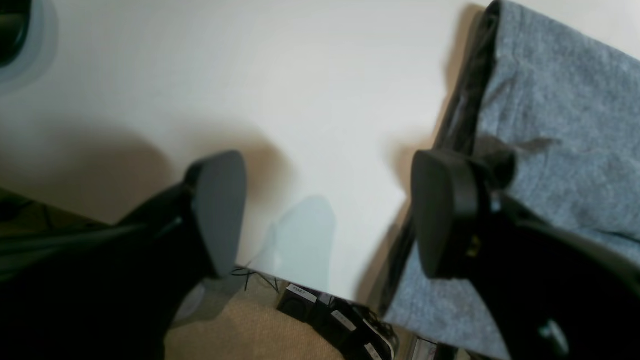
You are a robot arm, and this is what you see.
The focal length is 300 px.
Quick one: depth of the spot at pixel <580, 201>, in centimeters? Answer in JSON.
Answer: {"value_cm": 16.3}
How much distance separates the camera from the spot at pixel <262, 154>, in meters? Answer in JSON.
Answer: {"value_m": 0.187}
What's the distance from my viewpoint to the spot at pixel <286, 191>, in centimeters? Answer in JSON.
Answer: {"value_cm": 18.4}
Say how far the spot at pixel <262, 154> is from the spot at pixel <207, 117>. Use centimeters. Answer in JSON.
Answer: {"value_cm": 4.1}
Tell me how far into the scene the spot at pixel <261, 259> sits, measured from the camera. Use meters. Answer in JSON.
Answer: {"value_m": 0.181}
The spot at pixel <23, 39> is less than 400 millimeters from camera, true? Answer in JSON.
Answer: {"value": true}
